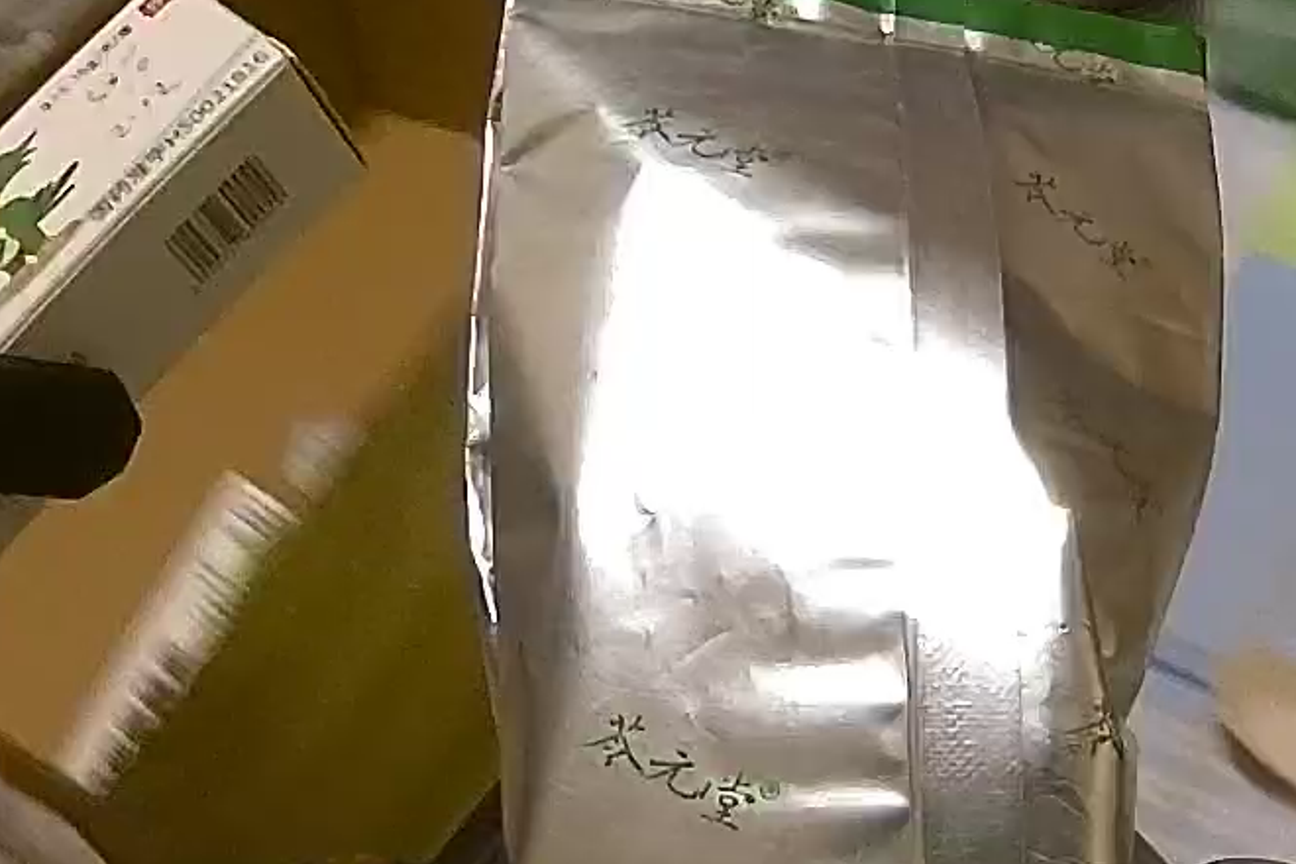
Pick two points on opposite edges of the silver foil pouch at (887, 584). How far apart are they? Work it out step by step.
Real size ≈ 5.6 cm
Edge pixels: (474, 548), (1160, 609)
Apparent size = √((1160 − 474)² + (609 − 548)²) = 689 px
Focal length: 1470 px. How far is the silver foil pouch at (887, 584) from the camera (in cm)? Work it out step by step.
Depth = focal length × real size ÷ apparent size = 1470 × 5.6 ÷ 689 = 11.9 cm
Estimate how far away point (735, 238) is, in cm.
12.5
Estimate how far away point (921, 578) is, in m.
0.112
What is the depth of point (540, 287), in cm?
12.5
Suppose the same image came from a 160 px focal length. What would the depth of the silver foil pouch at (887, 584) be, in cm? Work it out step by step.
Depth = focal length × real size ÷ apparent size = 160 × 5.6 ÷ 689 = 1.3 cm
